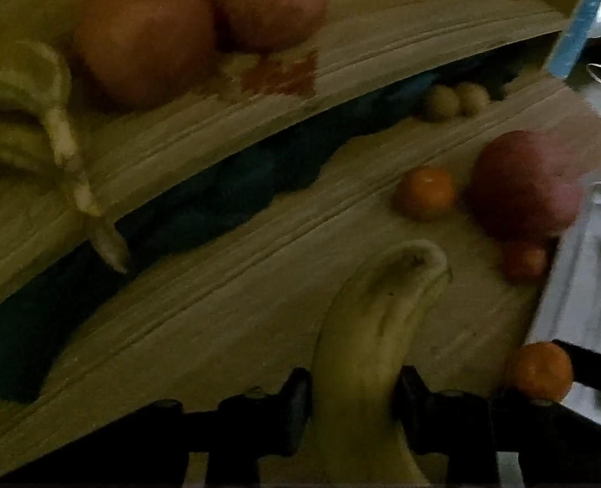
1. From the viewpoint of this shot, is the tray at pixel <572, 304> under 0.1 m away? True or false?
false
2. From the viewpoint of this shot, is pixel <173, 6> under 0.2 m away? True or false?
true
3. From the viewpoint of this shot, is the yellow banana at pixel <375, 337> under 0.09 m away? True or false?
false
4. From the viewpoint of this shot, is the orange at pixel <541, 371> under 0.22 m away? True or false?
true
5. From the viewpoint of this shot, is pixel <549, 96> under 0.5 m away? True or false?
true
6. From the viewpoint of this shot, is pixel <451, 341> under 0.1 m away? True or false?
false
